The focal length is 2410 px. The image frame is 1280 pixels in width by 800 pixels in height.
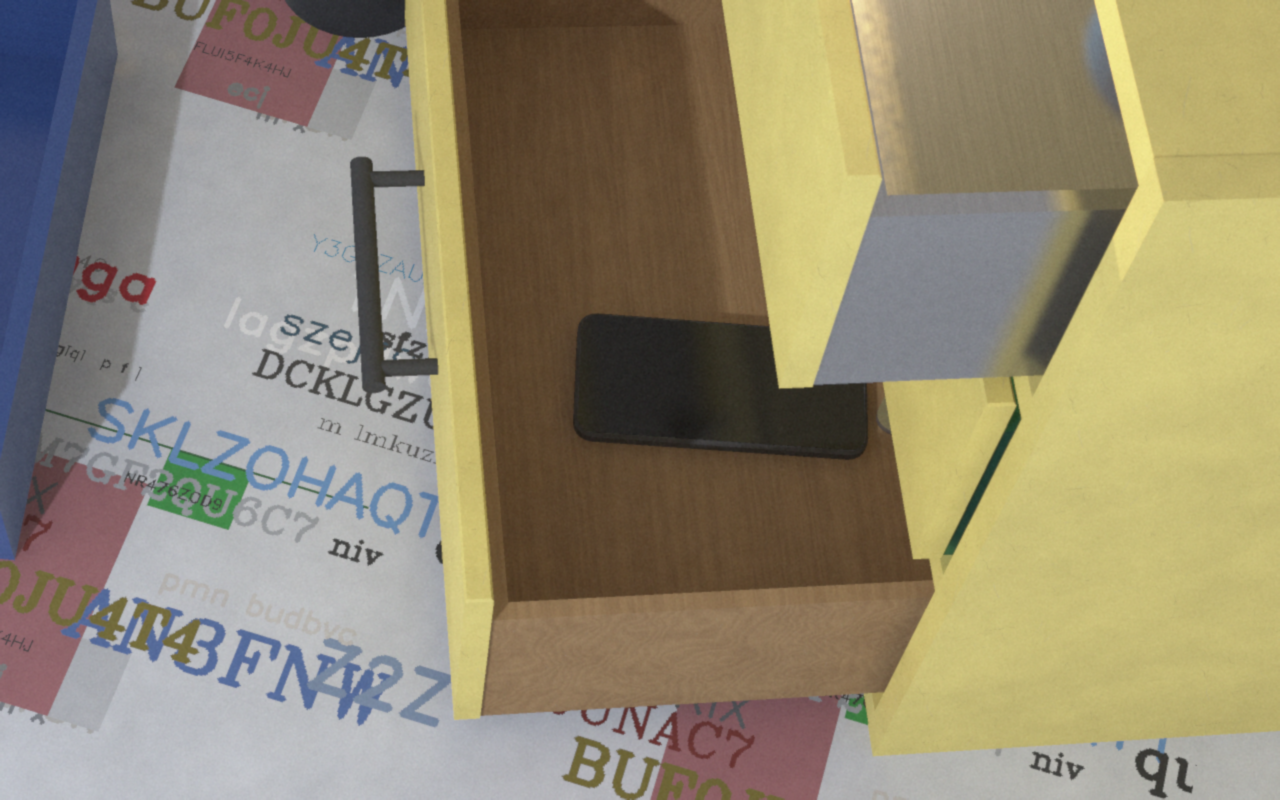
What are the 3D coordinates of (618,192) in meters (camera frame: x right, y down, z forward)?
(-0.011, -0.108, 1.257)

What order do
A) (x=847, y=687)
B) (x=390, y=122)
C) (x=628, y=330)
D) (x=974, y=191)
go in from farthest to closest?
(x=390, y=122) → (x=628, y=330) → (x=847, y=687) → (x=974, y=191)

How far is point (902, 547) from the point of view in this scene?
117.3 centimetres

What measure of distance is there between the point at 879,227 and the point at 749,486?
1.380ft

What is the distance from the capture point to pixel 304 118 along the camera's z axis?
128.2cm

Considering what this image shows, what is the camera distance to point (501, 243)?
4.049ft

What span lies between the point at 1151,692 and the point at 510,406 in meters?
0.337

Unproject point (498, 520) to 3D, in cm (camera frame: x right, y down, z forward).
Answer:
(-6.1, 5.2, 104.0)

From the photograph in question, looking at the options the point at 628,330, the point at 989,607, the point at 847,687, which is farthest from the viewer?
the point at 628,330

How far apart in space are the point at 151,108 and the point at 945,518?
529 millimetres

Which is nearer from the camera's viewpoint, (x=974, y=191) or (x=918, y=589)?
(x=974, y=191)

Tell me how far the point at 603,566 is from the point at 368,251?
0.187m

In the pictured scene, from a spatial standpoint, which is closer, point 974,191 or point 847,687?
point 974,191

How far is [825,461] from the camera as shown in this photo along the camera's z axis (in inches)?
46.92

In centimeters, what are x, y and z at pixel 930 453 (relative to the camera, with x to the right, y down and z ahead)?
(11.6, 2.1, 96.6)

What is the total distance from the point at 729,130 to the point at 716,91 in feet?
0.085

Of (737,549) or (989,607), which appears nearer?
(989,607)

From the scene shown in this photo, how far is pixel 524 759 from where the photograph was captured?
1.121 metres

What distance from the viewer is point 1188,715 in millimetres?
1134

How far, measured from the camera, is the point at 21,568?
1141 mm

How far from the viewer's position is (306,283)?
48.53 inches

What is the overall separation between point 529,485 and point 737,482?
10.2cm

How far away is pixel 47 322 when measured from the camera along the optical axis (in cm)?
116.5
